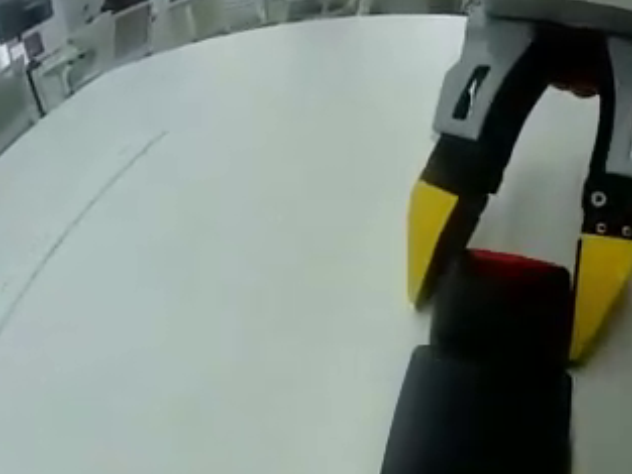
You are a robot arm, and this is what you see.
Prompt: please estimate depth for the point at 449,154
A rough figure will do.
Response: 16 centimeters.

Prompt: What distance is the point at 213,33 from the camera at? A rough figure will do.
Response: 379 centimeters.

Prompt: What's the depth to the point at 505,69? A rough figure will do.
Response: 15 centimeters.

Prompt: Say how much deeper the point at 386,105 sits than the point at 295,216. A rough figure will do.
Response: 10 centimeters.

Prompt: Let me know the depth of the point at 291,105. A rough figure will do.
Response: 38 centimeters.

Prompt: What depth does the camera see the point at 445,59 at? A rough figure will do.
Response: 43 centimeters.

